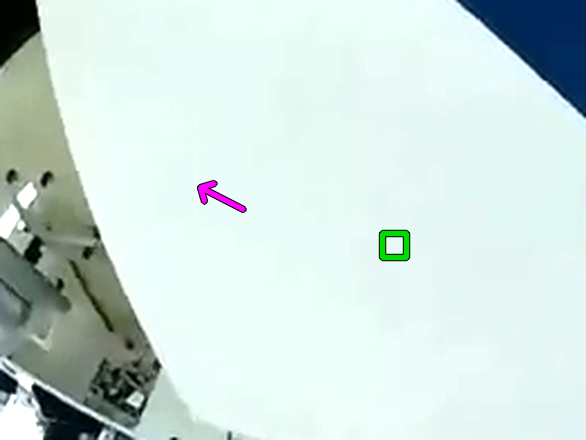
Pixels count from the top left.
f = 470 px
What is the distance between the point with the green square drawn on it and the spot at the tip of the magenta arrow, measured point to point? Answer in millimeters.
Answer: 108 mm
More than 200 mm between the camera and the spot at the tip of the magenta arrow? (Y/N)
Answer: Y
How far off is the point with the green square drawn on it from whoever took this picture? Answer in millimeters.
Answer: 242 mm
